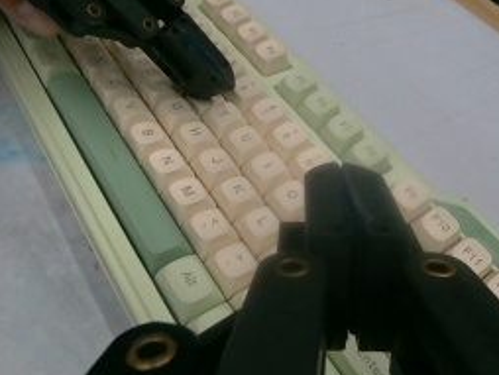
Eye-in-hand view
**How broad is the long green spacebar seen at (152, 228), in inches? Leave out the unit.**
0.7

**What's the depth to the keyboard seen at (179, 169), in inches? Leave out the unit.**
7.3

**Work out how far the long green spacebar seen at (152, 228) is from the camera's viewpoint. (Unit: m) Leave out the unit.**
0.167

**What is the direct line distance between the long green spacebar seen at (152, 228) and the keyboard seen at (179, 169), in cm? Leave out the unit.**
3.0

